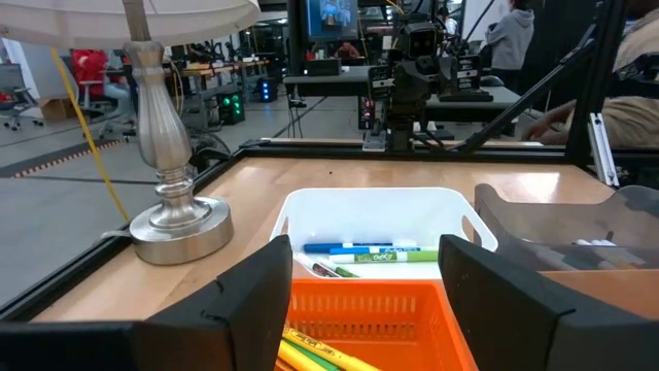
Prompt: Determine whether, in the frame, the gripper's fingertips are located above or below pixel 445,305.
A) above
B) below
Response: A

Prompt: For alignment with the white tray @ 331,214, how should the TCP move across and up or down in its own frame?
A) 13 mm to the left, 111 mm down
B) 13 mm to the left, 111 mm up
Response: A

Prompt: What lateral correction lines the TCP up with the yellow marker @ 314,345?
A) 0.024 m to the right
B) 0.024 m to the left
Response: B

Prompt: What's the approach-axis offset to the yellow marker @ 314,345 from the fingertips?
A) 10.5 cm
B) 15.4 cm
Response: A

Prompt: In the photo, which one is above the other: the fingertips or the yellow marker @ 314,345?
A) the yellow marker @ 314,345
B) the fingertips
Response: B

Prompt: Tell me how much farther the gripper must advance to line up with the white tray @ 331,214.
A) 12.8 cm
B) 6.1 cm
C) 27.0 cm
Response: C

